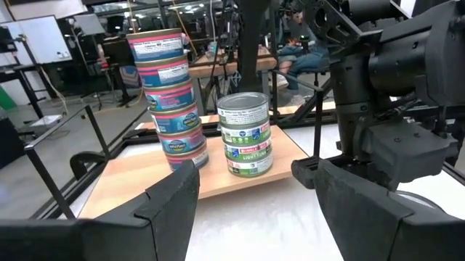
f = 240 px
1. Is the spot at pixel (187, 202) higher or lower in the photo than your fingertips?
In the photo, the spot at pixel (187, 202) appears lower than the fingertips.
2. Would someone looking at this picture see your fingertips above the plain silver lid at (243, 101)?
No.
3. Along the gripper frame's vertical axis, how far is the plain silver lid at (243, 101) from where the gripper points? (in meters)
For the arm to point straight at the plain silver lid at (243, 101), its up/down shift in the tool frame is 0.025 meters down.
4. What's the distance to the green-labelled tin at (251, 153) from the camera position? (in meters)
Estimated at 0.380 meters.
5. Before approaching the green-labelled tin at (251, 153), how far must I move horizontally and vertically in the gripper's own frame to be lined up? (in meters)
The gripper should go 0.015 meters to the right and 0.105 meters down.
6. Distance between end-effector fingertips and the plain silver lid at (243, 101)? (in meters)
0.274 meters.
